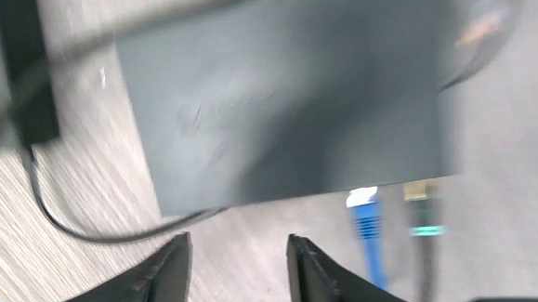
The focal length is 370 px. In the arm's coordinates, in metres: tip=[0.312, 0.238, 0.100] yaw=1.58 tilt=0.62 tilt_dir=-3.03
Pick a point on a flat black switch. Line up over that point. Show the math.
Flat black switch: pixel (282, 108)
Where the gripper would land: (248, 208)
Error right in the picture ≈ 0.017 m
Error up in the picture ≈ 0.053 m
Picture right, in the arm's axes = (cos(yaw), sin(yaw)) = (cos(1.58), sin(1.58)) = (-0.009, 1.000)
Picture up, in the arm's axes = (-sin(yaw), cos(yaw)) = (-1.000, -0.009)
Move = error right * picture right + error up * picture up = 0.017 * (-0.009, 1.000) + 0.053 * (-1.000, -0.009) = (-0.053, 0.017) m
New position = tip + move = (0.312, 0.238) + (-0.053, 0.017) = (0.259, 0.255) m
Distance to move = sqrt((-0.053)^2 + 0.017^2) = 0.056 m
Lined up before moving (within 0.02 m)? 0.056 >= 0.02, so no
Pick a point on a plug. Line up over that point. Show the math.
Plug: pixel (365, 212)
Where the gripper would land: (248, 208)
Error right in the picture ≈ 0.065 m
Error up in the picture ≈ -0.003 m
Picture right, in the arm's axes = (cos(yaw), sin(yaw)) = (cos(1.58), sin(1.58)) = (-0.009, 1.000)
Picture up, in the arm's axes = (-sin(yaw), cos(yaw)) = (-1.000, -0.009)
Move = error right * picture right + error up * picture up = 0.065 * (-0.009, 1.000) + (-0.003) * (-1.000, -0.009) = (0.002, 0.065) m
New position = tip + move = (0.312, 0.238) + (0.002, 0.065) = (0.314, 0.303) m
Distance to move = sqrt(0.002^2 + 0.065^2) = 0.065 m
Lined up before moving (within 0.02 m)? 0.065 >= 0.02, so no
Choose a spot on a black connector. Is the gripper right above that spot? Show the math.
Black connector: pixel (423, 212)
Where the gripper would land: (248, 208)
Error right in the picture ≈ 0.103 m
Error up in the picture ≈ -0.007 m
Picture right, in the arm's axes = (cos(yaw), sin(yaw)) = (cos(1.58), sin(1.58)) = (-0.009, 1.000)
Picture up, in the arm's axes = (-sin(yaw), cos(yaw)) = (-1.000, -0.009)
Move = error right * picture right + error up * picture up = 0.103 * (-0.009, 1.000) + (-0.007) * (-1.000, -0.009) = (0.006, 0.103) m
New position = tip + move = (0.312, 0.238) + (0.006, 0.103) = (0.318, 0.341) m
Distance to move = sqrt(0.006^2 + 0.103^2) = 0.103 m
Lined up (within 0.02 m)? 0.103 >= 0.02, so no
